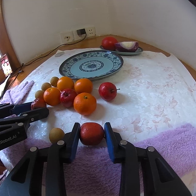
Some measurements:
Depth estimate for the spot at x=27, y=62, please. Report lengths in cm. Roughly is fine. Digits only.
Answer:
46
I'd like the distance from the camera to the purple towel seen at x=160, y=144. Report lengths in cm. Roughly is fine. Digits only.
Answer:
9
How much larger is the depth of the spot at x=76, y=107 than that of the small red apple seen at x=91, y=133? Report lengths in cm. Roughly is fine. Digits only.
Answer:
3
Estimate depth: the spot at x=96, y=118. Report lengths in cm. Roughly is fine. Digits only.
Answer:
14
what's the real distance the purple towel seen at x=160, y=144 to the small red apple seen at x=91, y=133
Report lengths in cm. Roughly is fine. Digits only.
Answer:
10
